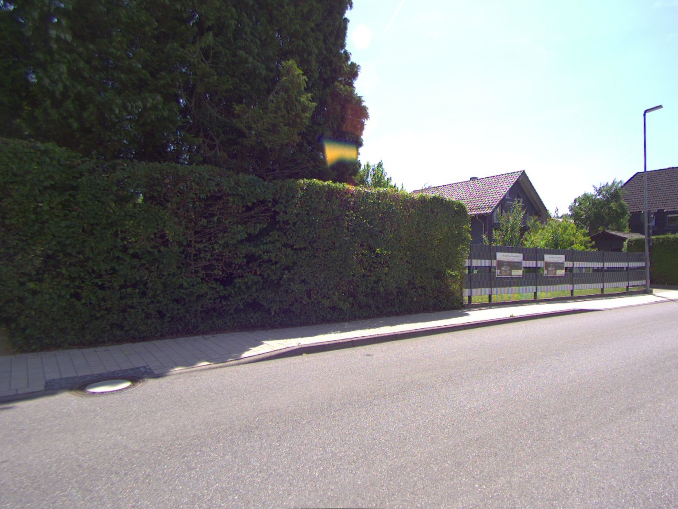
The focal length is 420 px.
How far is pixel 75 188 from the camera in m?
6.02

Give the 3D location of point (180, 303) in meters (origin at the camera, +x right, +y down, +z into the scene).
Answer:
(-2.72, 0.80, 7.14)

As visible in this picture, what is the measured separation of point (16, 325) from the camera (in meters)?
5.77

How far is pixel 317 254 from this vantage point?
8.43 metres

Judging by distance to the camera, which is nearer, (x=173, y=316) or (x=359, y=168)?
(x=173, y=316)

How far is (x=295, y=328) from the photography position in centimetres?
799

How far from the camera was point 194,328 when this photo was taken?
23.6ft

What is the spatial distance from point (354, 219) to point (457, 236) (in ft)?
11.6

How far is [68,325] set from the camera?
19.9ft

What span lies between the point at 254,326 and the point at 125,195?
10.2ft

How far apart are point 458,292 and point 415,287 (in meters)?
1.77

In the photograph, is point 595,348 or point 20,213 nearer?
point 20,213

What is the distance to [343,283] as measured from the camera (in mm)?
9412

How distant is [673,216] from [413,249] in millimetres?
44901

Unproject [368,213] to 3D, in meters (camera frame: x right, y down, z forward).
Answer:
(0.66, -0.85, 9.16)

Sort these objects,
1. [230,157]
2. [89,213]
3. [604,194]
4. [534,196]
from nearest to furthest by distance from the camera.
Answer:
[89,213] → [230,157] → [604,194] → [534,196]

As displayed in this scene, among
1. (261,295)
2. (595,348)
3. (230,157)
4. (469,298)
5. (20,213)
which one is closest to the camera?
(20,213)

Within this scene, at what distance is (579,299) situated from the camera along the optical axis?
14.0 m

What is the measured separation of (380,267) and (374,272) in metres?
0.20

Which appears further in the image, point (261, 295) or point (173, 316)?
point (261, 295)

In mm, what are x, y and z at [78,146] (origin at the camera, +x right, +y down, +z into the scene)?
(-3998, -1584, 6403)

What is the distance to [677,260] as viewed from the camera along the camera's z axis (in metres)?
22.7

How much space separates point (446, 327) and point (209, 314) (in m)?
4.64
